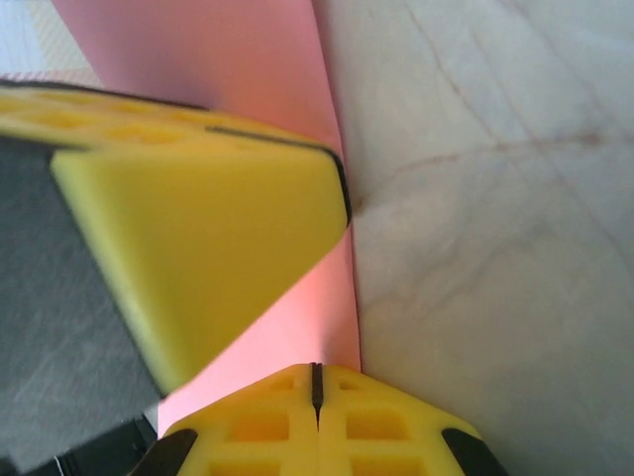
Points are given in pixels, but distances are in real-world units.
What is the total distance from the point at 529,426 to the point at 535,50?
0.173 feet

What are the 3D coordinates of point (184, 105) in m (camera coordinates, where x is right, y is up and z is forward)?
(-0.028, 0.029, 0.085)

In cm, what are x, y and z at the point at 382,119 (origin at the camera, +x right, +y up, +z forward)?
(1.1, 1.9, 6.1)

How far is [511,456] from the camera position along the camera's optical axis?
0.063 metres

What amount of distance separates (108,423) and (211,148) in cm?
4.3

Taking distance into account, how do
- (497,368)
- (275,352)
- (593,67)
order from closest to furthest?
(593,67) < (497,368) < (275,352)

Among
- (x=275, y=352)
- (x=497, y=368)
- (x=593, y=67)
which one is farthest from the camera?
(x=275, y=352)

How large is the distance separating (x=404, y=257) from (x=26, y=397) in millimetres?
60

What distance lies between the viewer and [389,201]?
65 millimetres

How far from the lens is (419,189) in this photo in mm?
60

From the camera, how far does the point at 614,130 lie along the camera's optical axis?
1.56 inches

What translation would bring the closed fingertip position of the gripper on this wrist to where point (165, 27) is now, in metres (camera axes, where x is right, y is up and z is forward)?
(-0.038, 0.087, 0.002)

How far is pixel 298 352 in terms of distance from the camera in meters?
0.101

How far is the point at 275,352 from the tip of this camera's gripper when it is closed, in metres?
0.021

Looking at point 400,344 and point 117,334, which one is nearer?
point 117,334

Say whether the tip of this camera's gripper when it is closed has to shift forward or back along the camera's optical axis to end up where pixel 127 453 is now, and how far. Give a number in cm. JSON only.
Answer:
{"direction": "forward", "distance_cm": 29.7}

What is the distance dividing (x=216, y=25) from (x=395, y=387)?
0.084m

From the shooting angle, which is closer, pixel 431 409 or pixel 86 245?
pixel 86 245

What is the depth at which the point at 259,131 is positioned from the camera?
7.0 cm

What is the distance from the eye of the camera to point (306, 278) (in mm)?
88

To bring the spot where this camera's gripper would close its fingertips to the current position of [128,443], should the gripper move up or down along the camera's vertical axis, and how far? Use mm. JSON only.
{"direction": "down", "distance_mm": 174}

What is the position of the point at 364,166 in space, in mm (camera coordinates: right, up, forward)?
(9, 13, 67)

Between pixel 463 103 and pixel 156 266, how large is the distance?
44mm

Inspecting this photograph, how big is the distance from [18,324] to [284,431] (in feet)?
0.149

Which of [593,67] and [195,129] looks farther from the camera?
[195,129]

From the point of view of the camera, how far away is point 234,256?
0.054 meters

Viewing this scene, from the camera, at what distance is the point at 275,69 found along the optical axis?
0.241 ft
